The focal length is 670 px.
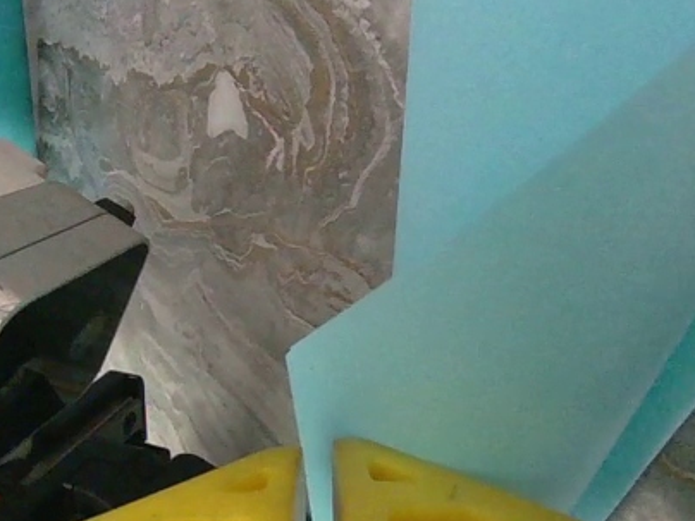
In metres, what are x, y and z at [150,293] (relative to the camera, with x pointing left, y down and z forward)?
(0.067, 0.011, 0.226)

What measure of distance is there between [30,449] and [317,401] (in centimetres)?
9.6

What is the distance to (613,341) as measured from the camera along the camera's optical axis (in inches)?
3.45

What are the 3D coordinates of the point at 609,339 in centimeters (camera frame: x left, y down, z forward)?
(-3.3, 1.0, 8.7)

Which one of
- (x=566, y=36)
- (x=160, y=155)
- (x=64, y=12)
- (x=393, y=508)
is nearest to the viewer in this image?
(x=393, y=508)

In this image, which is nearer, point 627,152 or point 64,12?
point 627,152

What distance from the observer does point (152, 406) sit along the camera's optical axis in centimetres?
23.5

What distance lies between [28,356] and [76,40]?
196 millimetres

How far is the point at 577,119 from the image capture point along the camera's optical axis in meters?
0.096

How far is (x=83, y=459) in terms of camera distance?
150 mm

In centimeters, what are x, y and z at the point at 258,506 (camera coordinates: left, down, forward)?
(1.0, 2.7, 7.4)

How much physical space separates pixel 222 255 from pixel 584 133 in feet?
0.368

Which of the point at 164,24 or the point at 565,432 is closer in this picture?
the point at 565,432

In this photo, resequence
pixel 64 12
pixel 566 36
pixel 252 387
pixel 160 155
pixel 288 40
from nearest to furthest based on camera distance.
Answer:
pixel 566 36, pixel 288 40, pixel 252 387, pixel 160 155, pixel 64 12

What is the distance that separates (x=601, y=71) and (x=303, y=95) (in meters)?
0.072

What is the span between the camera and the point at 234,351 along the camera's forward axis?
183mm

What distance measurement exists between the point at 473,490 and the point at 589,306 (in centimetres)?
2.8

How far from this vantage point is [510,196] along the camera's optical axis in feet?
0.331

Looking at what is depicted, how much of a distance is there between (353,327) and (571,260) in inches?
1.16

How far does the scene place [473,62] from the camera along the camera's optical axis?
109mm

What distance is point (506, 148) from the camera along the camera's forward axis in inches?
4.16

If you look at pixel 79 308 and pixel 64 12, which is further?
pixel 64 12

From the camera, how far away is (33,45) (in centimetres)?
31.0
